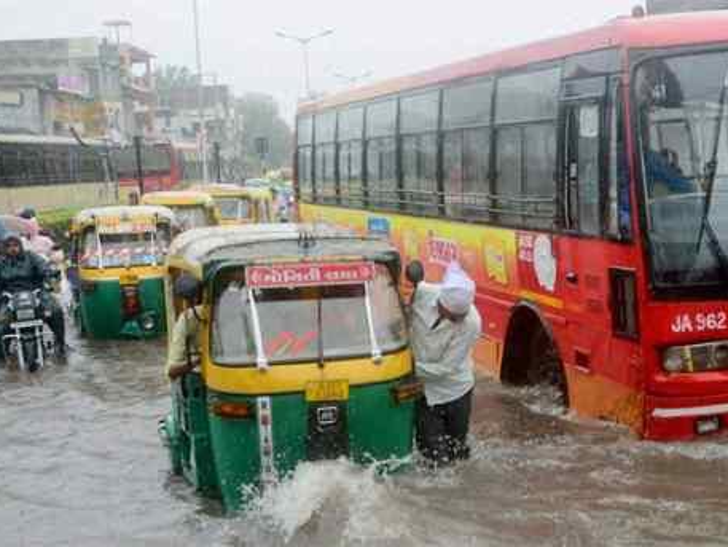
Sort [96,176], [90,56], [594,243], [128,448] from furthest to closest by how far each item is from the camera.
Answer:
1. [90,56]
2. [96,176]
3. [128,448]
4. [594,243]

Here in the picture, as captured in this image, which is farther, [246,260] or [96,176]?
[96,176]

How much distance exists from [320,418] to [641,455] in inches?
94.6

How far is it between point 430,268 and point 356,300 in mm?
4838

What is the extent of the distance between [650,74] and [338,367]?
2.78 meters

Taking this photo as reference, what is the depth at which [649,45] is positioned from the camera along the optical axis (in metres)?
7.30

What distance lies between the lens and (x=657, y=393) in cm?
727

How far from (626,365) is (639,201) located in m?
1.10

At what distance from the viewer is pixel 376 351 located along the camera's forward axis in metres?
6.63

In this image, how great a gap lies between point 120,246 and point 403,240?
4.06 meters

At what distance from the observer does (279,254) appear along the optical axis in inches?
266

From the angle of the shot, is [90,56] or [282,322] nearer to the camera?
[282,322]

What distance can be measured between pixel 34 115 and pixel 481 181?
46299 mm

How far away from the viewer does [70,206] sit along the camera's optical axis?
3622cm

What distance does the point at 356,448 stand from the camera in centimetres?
647

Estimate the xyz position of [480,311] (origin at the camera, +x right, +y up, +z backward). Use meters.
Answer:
(1.05, -0.35, -10.36)

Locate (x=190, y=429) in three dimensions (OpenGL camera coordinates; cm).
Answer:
(-108, -97, -711)

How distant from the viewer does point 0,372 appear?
42.4 ft

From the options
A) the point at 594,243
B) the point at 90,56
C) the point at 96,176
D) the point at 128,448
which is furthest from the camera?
the point at 90,56

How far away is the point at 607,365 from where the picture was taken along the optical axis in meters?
7.81

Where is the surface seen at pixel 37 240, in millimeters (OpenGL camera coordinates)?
(-4726, 484, -16595)

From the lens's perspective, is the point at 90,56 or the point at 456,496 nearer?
the point at 456,496

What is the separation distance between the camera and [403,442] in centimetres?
665
